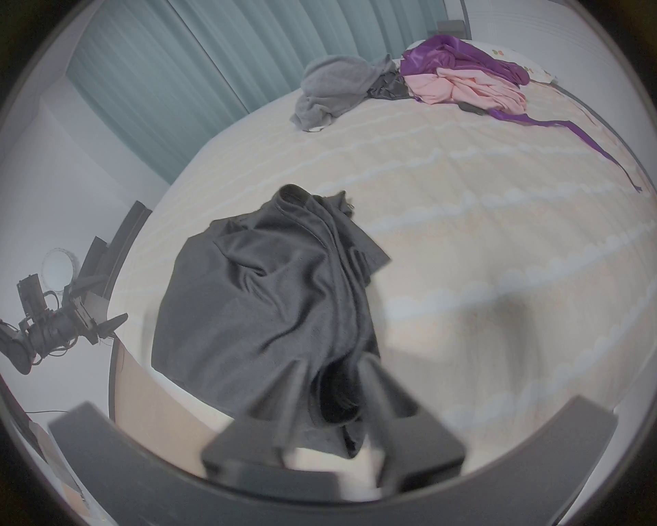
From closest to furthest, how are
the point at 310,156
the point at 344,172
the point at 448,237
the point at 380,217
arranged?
the point at 448,237 < the point at 380,217 < the point at 344,172 < the point at 310,156

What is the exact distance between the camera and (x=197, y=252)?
0.249m

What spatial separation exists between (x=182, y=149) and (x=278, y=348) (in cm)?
238.7

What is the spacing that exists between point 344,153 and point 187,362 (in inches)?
13.76

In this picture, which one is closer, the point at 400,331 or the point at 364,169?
the point at 400,331

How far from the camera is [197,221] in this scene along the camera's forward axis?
31.9 centimetres

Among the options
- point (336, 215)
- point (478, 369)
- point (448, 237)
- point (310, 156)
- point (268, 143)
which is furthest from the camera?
point (268, 143)

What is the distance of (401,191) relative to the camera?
0.161 m

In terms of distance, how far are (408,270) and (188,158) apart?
2.441 m

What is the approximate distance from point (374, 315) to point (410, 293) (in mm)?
30

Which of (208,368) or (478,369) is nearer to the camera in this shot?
(478,369)

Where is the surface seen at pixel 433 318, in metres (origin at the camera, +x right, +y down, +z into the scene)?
(0.069, 0.036, 0.104)

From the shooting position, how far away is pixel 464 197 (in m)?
0.132

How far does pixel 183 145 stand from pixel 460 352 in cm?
243.6

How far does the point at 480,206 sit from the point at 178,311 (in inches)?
15.17

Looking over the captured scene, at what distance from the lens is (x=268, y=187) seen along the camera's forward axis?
0.257 metres

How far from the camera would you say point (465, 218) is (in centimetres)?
12.4

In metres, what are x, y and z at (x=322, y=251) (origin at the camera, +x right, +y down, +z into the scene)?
(-0.006, -0.012, 0.173)

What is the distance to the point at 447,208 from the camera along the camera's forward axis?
13.4 centimetres

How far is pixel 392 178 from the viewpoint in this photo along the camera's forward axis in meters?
0.173

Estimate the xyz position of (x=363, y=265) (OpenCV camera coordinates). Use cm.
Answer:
(2.7, 0.2, 13.6)

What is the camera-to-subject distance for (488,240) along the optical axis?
0.109 metres

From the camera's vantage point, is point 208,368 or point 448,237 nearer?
point 448,237
